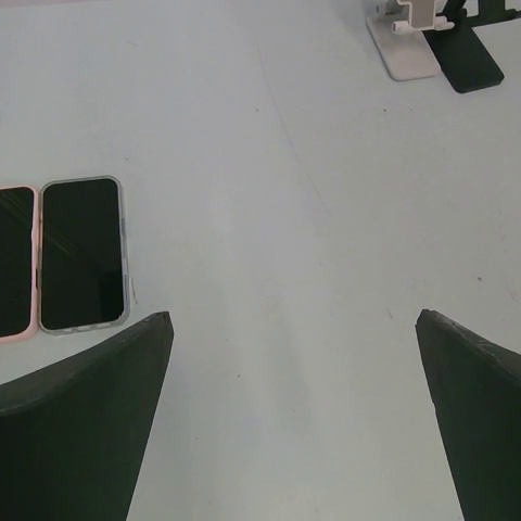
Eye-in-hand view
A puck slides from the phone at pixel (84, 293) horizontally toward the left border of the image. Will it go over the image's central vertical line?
no

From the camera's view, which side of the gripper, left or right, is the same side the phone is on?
left

